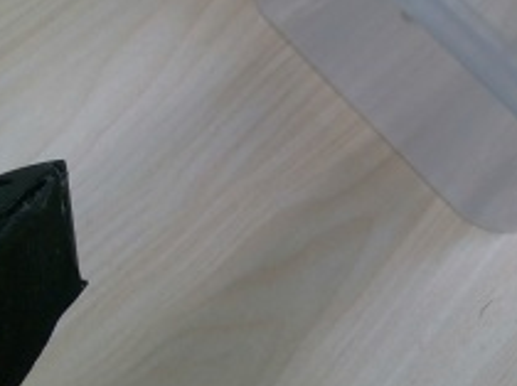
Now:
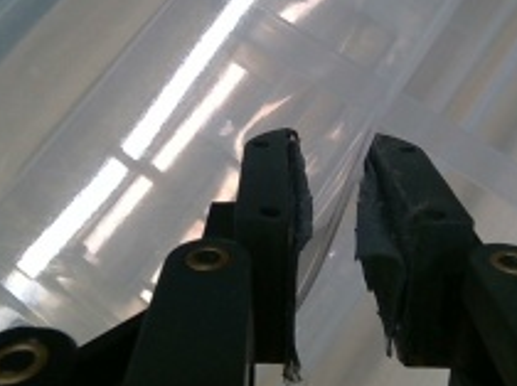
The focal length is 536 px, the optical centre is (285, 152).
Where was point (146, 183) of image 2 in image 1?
out of view
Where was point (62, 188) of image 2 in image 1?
out of view
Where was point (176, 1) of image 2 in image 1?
out of view
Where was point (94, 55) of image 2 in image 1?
out of view
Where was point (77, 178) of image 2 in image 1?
out of view
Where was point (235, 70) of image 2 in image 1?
out of view
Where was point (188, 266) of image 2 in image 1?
on the gripper
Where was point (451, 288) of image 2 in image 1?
on the gripper
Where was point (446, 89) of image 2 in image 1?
out of view
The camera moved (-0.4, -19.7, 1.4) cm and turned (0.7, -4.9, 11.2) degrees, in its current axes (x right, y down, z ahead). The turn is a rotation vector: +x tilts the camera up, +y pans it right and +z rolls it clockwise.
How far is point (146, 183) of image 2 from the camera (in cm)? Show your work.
Same point in image 1: out of view, so can't triangulate
Estimated depth ≈ 28.0 cm
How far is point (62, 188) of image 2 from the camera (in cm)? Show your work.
Same point in image 1: out of view, so can't triangulate
Estimated depth ≈ 28.3 cm
